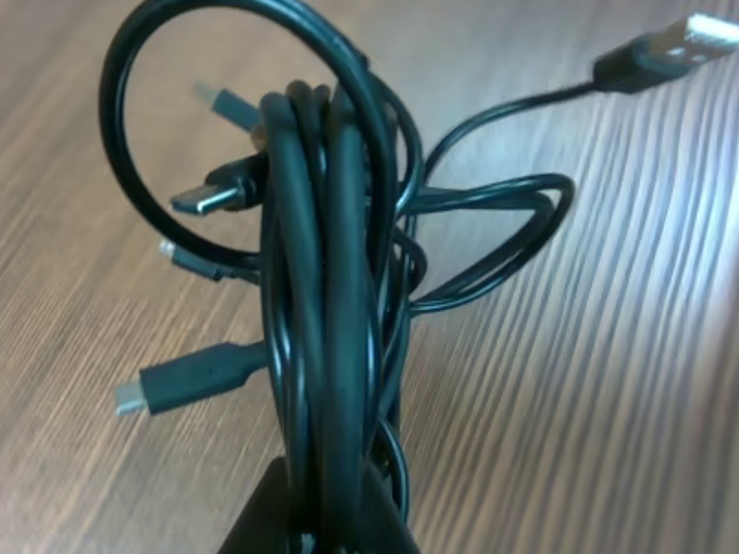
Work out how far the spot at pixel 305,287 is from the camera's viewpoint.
Approximately 8 cm.
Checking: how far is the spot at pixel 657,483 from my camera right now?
Approximately 26 cm.
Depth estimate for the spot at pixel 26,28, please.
Approximately 34 cm.
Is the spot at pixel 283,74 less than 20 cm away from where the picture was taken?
No.
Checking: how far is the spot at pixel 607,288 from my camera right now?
Approximately 30 cm.
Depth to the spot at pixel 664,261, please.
Approximately 31 cm.
